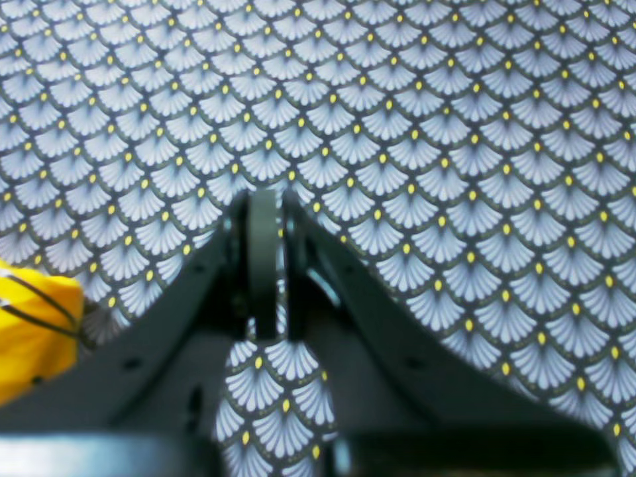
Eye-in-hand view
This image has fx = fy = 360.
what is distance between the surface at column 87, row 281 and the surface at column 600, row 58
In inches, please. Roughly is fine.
around 15 inches
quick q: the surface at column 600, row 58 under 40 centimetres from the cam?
yes
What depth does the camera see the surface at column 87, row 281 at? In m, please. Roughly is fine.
around 0.21 metres
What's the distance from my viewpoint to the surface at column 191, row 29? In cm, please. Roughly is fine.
around 27 centimetres
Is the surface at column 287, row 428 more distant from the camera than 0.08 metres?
yes
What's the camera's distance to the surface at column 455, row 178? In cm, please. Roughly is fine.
around 24 centimetres
